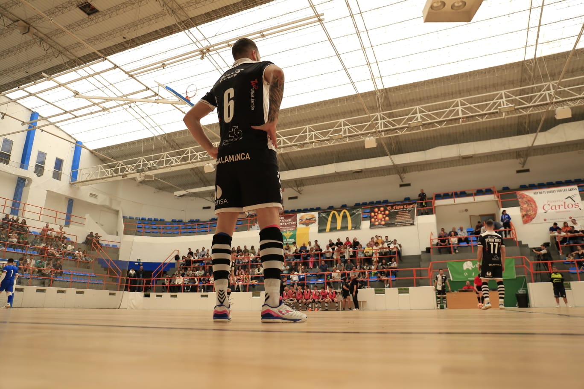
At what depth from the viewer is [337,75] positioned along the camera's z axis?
15.2 meters

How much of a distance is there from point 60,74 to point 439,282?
13.9 meters

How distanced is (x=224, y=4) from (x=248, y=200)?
11.4 meters

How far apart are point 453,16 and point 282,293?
9.17 m

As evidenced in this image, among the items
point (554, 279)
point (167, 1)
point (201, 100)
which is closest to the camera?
point (201, 100)

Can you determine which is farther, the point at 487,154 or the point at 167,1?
the point at 487,154

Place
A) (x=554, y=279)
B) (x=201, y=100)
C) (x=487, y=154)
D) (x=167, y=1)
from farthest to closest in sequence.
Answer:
1. (x=487, y=154)
2. (x=167, y=1)
3. (x=554, y=279)
4. (x=201, y=100)

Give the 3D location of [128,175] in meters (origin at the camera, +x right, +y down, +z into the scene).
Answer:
(-7.92, -0.92, 18.78)

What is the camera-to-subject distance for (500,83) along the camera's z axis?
1534cm

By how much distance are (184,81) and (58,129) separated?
336 inches

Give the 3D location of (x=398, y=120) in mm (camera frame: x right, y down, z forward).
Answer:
(4773, -3325, 17281)

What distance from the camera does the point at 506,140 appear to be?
1609 centimetres

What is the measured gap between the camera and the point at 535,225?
1484 centimetres

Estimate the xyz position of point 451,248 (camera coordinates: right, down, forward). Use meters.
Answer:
(5.69, 1.91, 13.83)

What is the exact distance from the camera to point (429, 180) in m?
20.0

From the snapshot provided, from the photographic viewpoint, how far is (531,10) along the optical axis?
12.1 m

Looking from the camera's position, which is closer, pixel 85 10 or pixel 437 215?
pixel 85 10

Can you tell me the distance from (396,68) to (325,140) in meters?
3.81

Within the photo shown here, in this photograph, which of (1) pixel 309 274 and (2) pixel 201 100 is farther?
(1) pixel 309 274

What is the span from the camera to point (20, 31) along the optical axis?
12742 millimetres

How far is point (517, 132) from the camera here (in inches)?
695

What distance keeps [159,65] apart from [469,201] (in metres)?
13.7

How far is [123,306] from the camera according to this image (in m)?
15.3
